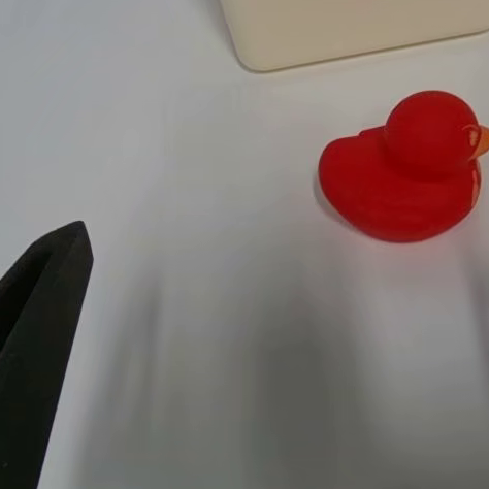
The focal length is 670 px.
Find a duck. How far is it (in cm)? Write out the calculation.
Position in the image: (397, 171)
Opposite edges: (339, 215), (487, 128)
Size in the image = √((487 − 339)² + (215 − 128)²) = 172 px
True size ≈ 5.3 cm
Depth = focal length × true size / size in the image = 670 × 5.3 / 172 = 20.6 cm
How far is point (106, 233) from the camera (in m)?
0.247
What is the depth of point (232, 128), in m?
0.268
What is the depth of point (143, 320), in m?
0.221
